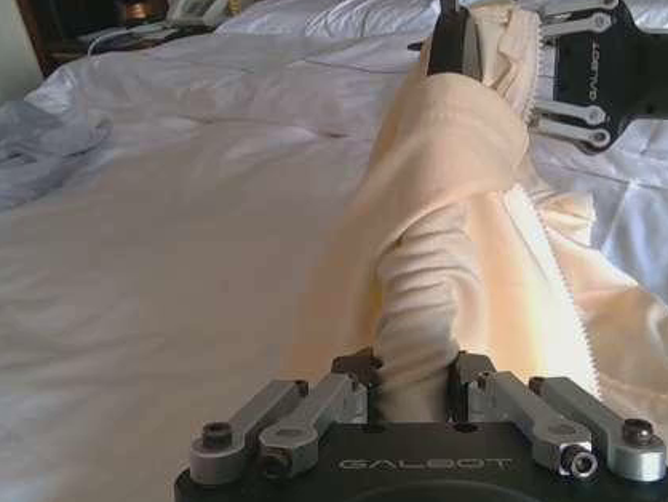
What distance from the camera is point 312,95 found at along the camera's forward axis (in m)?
1.04

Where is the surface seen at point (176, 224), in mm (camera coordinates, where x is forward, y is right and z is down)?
(775, -189, -32)

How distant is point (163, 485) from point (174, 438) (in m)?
0.04

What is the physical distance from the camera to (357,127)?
0.96 m

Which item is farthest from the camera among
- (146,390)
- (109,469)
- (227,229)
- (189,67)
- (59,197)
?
(189,67)

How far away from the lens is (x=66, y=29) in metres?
3.38

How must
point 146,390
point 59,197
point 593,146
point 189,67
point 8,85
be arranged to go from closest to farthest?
point 593,146
point 146,390
point 59,197
point 189,67
point 8,85

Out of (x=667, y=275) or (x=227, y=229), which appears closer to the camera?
(x=667, y=275)

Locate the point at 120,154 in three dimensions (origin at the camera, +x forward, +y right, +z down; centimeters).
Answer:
(106.0, -35.2, -16.1)

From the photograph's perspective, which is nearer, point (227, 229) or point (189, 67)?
point (227, 229)

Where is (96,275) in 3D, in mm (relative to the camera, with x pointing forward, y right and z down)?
(691, -253, 26)

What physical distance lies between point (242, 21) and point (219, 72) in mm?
700

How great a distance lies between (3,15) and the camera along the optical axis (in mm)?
3269

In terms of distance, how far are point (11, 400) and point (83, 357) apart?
0.217 feet

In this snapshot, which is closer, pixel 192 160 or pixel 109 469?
pixel 109 469

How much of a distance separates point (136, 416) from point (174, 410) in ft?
0.10

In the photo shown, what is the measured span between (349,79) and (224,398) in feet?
2.26

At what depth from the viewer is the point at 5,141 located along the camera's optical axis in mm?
1034

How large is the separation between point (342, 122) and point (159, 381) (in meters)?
0.56

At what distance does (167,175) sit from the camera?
93.1 centimetres

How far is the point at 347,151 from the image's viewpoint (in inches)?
34.94

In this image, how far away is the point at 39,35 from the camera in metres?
3.34

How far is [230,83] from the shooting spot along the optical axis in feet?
3.85
